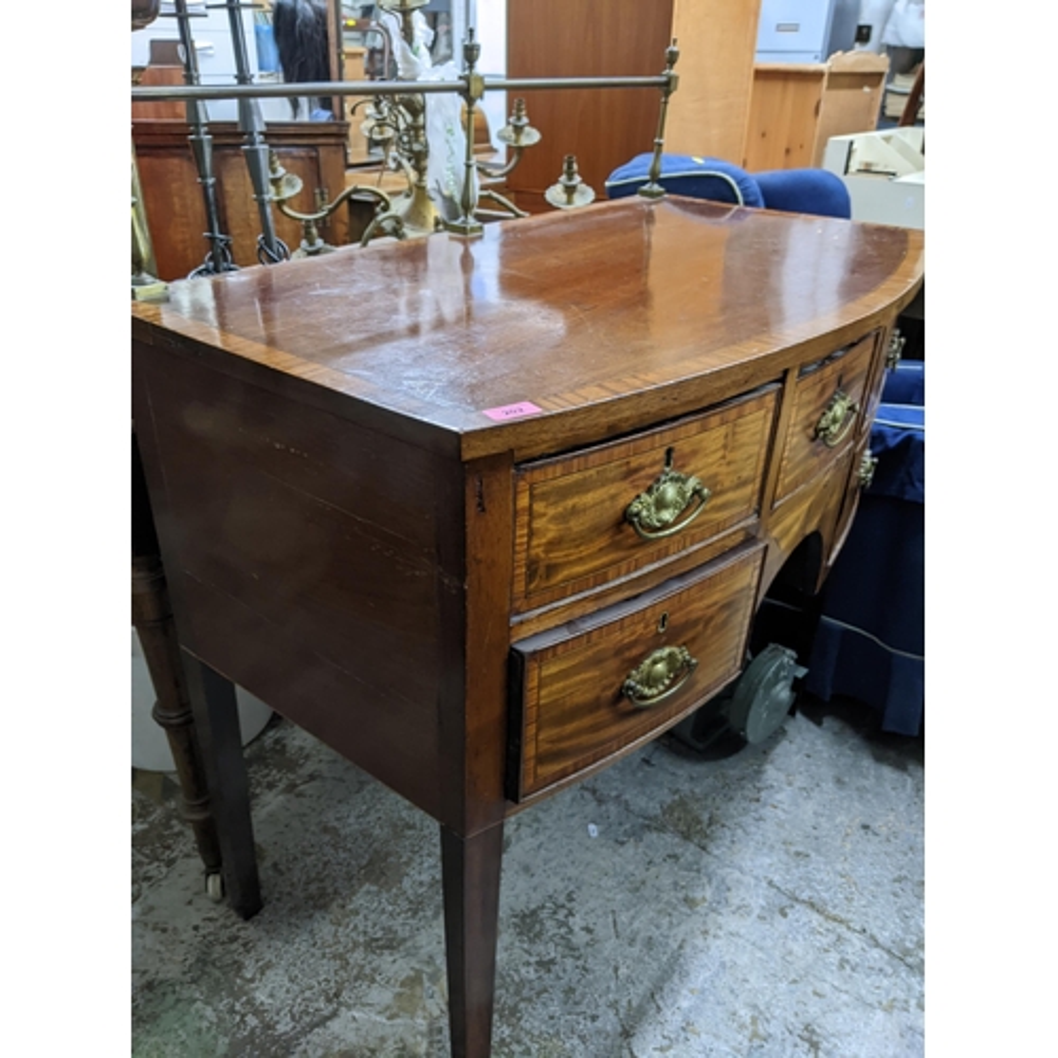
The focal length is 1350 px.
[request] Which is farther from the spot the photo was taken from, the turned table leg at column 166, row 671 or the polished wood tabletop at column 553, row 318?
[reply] The more distant is the turned table leg.
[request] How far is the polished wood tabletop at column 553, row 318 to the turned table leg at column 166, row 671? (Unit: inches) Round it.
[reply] About 36 inches, straight-line.
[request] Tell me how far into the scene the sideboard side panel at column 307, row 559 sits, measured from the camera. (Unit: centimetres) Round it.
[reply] The sideboard side panel at column 307, row 559 sits about 178 centimetres away.
